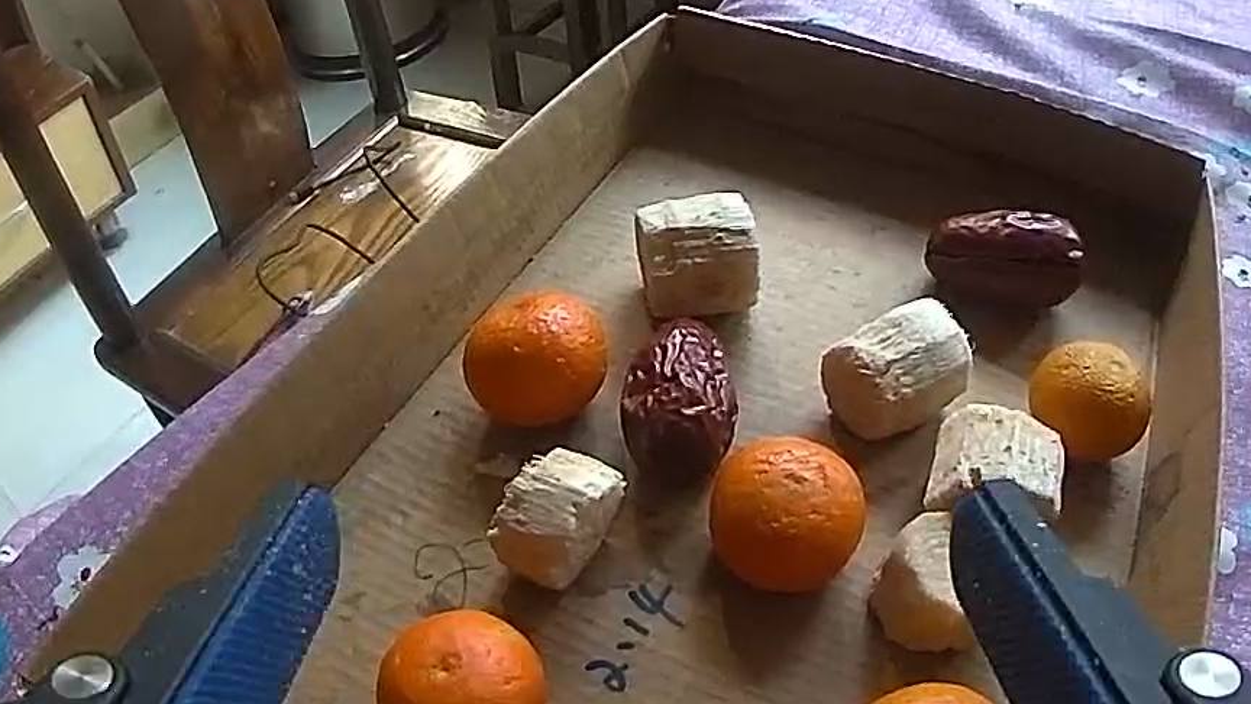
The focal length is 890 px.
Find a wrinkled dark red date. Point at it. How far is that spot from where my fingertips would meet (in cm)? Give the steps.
Where the fingertips would meet: pixel (645, 478), depth ≈ 13.1 cm
Wrinkled dark red date: pixel (676, 409), depth ≈ 20.0 cm
Ahead = object depth - fingertip depth = 20.0 - 13.1 = 6.9 cm
Right of the fingertips ≈ 0.7 cm
Down from the fingertips ≈ 0.2 cm
Total distance = √(ahead² + right² + down²) = √(6.9² + 0.7² + 0.2²) = 6.9 cm
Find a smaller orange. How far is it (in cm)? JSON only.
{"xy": [459, 684], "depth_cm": 14.9}
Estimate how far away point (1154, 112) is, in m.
0.355
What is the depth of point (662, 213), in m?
0.243
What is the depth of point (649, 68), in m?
0.318
